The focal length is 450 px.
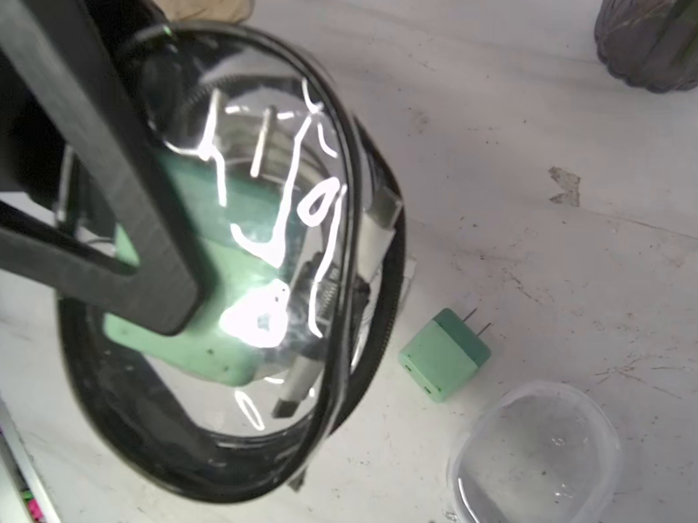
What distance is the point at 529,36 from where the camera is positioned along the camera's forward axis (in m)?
0.41

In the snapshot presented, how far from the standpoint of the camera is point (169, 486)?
0.11 meters

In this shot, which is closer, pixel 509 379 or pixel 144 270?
pixel 144 270

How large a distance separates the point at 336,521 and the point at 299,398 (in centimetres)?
22.4

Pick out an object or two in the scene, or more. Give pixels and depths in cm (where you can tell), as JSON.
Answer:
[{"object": "cable plug", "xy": [294, 387]}, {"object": "clear case", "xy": [534, 470]}, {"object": "packed charger", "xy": [225, 332], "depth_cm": 9.9}, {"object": "loose mint-green charger", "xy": [443, 357], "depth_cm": 29.3}]

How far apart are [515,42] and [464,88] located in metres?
0.06

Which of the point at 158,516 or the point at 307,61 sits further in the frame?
the point at 158,516

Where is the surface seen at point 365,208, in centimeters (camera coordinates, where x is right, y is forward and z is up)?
(0.3, 9.4, 1.0)

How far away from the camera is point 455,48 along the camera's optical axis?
16.31 inches

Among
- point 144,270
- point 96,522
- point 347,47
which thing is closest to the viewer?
point 144,270

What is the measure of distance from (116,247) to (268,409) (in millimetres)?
50

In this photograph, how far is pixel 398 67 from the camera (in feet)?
1.34

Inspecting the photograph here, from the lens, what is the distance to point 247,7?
17.22 inches

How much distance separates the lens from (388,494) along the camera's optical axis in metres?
0.29

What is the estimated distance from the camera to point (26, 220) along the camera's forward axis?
0.321ft

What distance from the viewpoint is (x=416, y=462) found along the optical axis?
0.29 metres

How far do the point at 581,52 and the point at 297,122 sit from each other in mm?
392

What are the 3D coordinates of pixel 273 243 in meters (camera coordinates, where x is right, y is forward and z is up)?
(-0.017, 0.096, 0.003)
